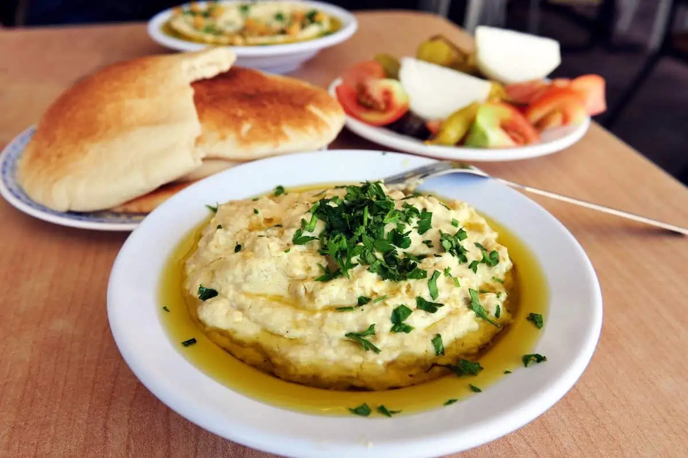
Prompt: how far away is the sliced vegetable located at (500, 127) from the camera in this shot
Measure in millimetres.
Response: It's roughly 561 mm from the lens.

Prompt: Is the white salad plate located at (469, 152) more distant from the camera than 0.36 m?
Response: yes

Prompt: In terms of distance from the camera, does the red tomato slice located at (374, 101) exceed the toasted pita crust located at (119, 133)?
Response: yes

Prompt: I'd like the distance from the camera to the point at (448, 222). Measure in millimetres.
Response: I'd estimate 409 mm.

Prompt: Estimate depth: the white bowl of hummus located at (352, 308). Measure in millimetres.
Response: Its depth is about 359 mm.

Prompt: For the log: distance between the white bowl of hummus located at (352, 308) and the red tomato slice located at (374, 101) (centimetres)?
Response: About 25.4 cm apart.

